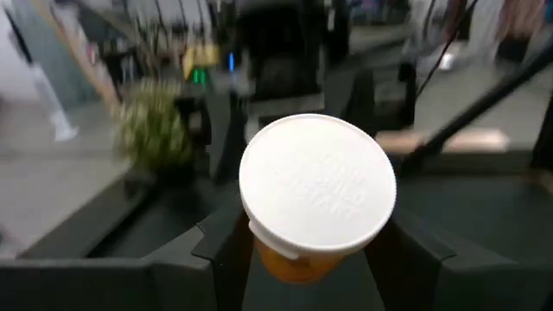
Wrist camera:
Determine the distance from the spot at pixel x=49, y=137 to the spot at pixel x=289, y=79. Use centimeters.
455.1
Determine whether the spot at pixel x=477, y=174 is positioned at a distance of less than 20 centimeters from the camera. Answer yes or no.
No
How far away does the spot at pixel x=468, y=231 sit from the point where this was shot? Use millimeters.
395
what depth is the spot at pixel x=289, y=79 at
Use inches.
8.4
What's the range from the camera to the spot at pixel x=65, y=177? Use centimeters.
259.8
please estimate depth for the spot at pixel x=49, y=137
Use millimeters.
3620
